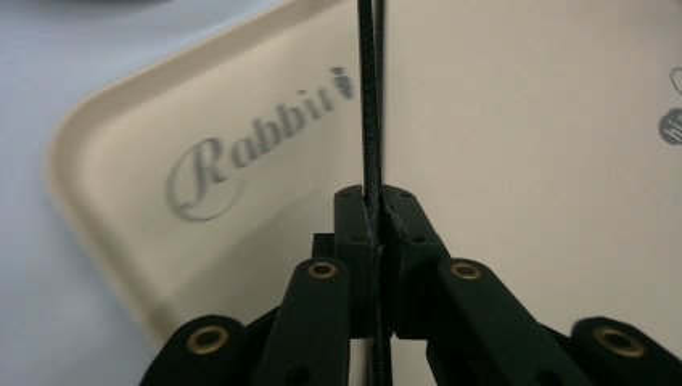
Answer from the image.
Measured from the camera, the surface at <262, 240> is 6 in away.
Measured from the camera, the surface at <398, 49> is 8 in away.
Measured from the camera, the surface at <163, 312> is 5 in away.
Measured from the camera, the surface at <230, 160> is 6 in away.
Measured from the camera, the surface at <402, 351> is 5 in away.
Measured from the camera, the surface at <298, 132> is 6 in away.
